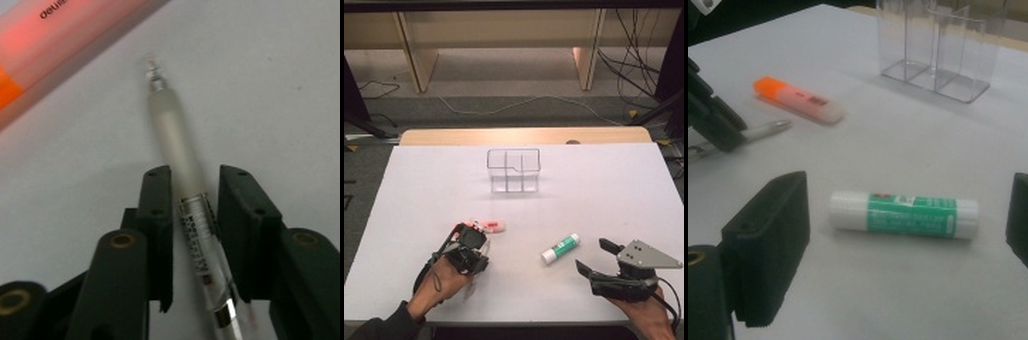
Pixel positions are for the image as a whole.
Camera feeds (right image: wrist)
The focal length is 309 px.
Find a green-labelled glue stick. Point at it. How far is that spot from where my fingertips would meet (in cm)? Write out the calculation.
Where the fingertips would meet: at (904, 188), depth ≈ 11.2 cm
Green-labelled glue stick: at (903, 213), depth ≈ 19.5 cm
Ahead = object depth − fingertip depth = 19.5 − 11.2 = 8.3 cm
Right of the fingertips ≈ 0.6 cm
Down from the fingertips ≈ 2.1 cm
Total distance = √(ahead² + right² + down²) = √(8.3² + 0.6² + 2.1²) = 8.6 cm
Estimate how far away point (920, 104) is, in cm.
33.6
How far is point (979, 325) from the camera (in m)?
0.166
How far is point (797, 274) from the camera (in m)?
0.191
